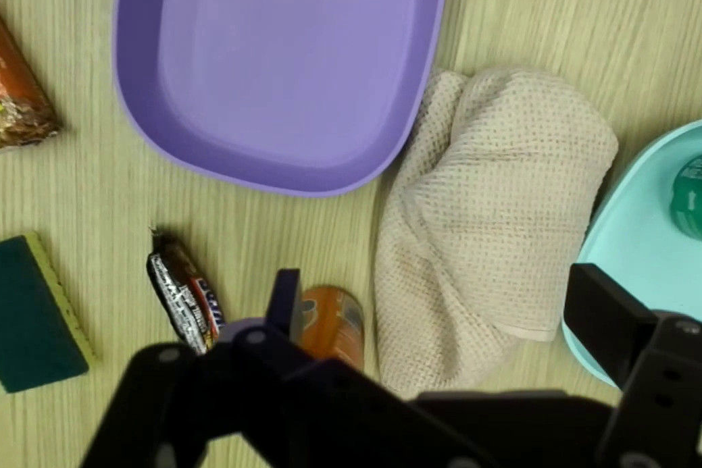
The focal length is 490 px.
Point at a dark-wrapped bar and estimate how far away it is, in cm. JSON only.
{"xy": [186, 294], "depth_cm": 33.4}
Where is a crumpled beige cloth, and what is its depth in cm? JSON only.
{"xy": [498, 195], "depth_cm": 26.3}
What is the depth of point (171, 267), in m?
0.33
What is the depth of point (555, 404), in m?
0.09
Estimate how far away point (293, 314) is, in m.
0.13
